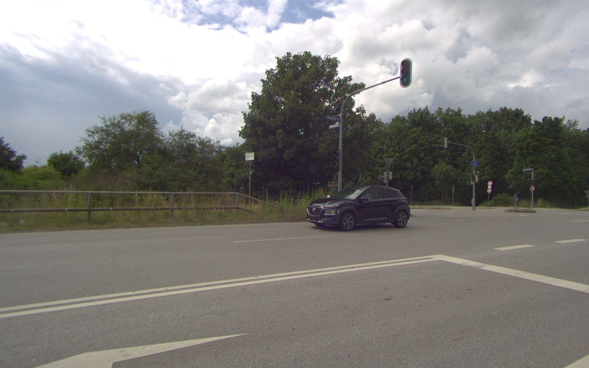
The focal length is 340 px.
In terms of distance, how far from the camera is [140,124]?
922 inches

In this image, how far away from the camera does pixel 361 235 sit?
32.3 ft

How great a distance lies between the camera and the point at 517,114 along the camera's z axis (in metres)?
56.2

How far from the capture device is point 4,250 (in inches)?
266

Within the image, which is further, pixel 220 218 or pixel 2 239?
pixel 220 218

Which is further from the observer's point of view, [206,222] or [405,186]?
[405,186]

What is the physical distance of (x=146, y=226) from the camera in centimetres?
1057

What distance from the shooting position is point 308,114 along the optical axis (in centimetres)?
2070

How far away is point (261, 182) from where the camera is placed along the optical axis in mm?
20494

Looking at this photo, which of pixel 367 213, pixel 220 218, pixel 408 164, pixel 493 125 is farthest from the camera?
pixel 493 125

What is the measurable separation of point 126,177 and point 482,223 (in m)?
17.3

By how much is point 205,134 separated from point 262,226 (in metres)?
15.4

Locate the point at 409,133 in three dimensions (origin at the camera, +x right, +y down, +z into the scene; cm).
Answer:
(1844, -786, 5462)

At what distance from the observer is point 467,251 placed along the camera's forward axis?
7884mm

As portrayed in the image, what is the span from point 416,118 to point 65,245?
58674 millimetres

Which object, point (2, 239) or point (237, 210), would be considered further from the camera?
point (237, 210)

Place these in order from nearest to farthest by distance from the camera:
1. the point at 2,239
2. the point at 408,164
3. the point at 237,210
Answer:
the point at 2,239 < the point at 237,210 < the point at 408,164

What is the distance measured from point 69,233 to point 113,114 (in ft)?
47.6

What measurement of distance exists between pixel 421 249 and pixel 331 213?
492 centimetres

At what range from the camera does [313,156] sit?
69.5 feet

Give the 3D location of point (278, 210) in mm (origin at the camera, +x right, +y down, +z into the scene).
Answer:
(-694, 1073, 14263)

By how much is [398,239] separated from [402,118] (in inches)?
2320

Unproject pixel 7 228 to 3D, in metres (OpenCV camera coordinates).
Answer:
(-8.13, 1.20, 9.55)
